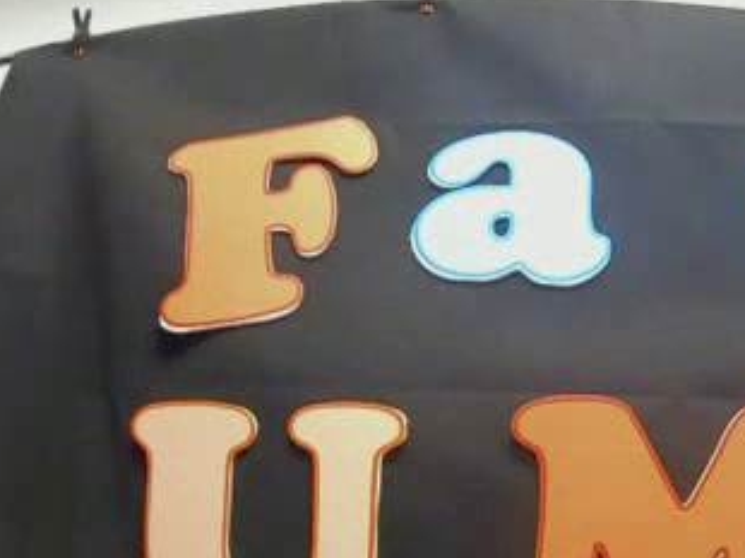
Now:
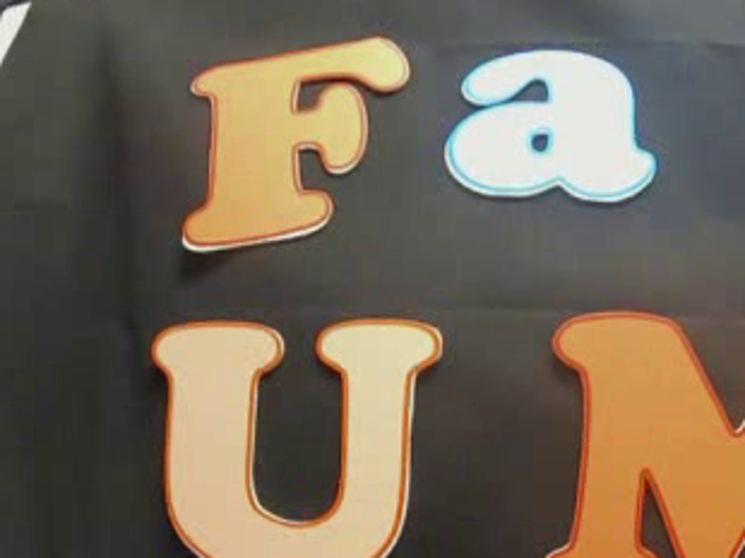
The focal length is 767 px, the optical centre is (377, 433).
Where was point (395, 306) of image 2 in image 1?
[362, 389]
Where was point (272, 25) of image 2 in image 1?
[246, 99]
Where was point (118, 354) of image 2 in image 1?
[99, 428]
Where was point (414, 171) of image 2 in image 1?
[382, 255]
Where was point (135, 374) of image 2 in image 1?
[115, 448]
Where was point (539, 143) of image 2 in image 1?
[500, 227]
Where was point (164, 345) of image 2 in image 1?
[143, 422]
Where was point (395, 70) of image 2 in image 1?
[364, 151]
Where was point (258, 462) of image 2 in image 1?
[233, 535]
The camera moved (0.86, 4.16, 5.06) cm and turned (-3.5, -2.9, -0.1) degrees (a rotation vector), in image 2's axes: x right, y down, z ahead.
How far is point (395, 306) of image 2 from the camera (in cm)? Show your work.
Same point in image 1: (362, 389)
Lens distortion: too large to triangulate
Depth ≈ 83.0 cm
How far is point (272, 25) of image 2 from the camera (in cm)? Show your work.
Same point in image 1: (246, 99)
Lens distortion: too large to triangulate
Depth ≈ 93.1 cm
